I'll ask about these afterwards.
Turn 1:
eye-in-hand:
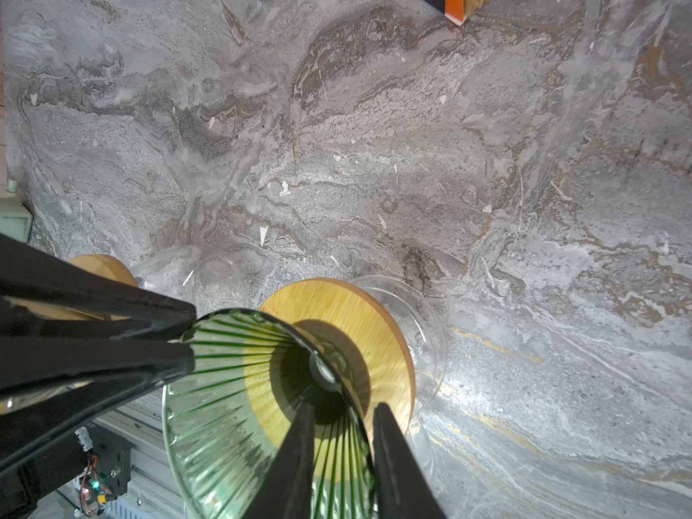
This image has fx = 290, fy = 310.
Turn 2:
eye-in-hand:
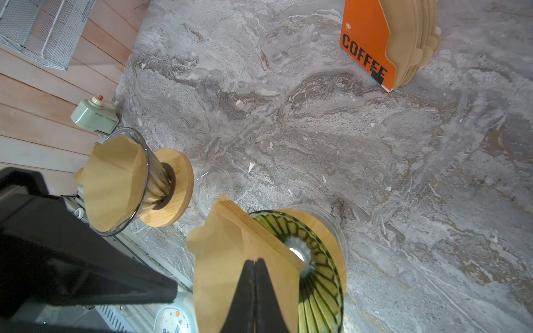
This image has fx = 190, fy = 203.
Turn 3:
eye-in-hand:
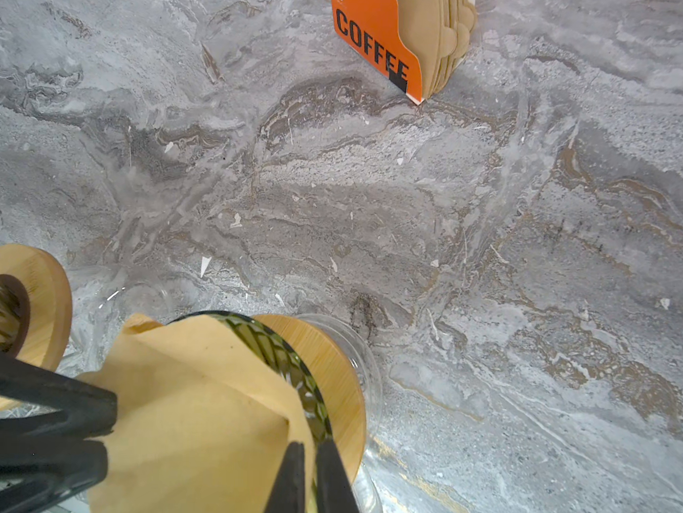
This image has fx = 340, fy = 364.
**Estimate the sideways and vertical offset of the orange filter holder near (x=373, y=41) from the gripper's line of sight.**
5.6 cm right, 11.3 cm up

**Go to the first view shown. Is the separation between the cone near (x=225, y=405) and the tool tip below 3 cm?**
no

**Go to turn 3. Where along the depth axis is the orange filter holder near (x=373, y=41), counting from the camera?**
28.4 cm

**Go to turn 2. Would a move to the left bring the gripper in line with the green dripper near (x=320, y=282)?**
no

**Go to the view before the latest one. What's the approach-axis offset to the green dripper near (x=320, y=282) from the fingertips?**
2.0 cm

